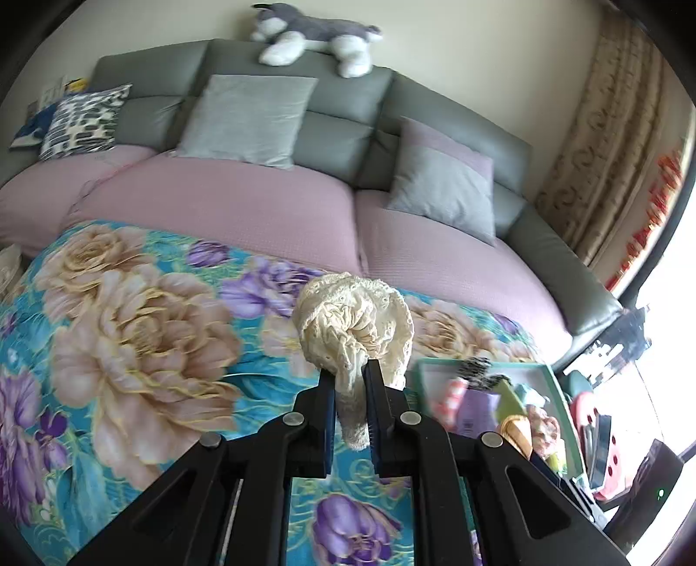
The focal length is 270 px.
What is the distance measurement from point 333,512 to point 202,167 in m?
0.77

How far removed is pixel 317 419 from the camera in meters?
0.08

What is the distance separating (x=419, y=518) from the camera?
4.4 cm

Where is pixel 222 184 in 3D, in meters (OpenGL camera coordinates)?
(-0.293, 0.271, -0.540)

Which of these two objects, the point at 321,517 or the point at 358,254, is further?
the point at 358,254

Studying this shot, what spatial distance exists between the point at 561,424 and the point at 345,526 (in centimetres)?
39.1

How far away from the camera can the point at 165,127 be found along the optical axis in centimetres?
69.6

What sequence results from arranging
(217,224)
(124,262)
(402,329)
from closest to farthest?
(402,329), (124,262), (217,224)

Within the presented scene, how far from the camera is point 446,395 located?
0.26m

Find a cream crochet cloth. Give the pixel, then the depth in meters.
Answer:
[355, 320], 0.121 meters

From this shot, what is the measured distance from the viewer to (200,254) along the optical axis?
1.205ft

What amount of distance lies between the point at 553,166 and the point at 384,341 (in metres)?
1.81

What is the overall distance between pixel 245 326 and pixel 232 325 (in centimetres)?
1.7

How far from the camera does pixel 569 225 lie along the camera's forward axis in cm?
94.4

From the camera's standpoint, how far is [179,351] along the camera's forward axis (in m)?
0.25

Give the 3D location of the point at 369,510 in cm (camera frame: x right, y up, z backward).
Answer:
(2.3, -20.7, -20.2)

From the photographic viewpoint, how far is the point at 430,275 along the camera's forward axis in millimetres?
557

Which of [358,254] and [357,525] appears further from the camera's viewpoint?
[358,254]

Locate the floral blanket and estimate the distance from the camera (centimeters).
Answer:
(130, 348), 22.7 centimeters
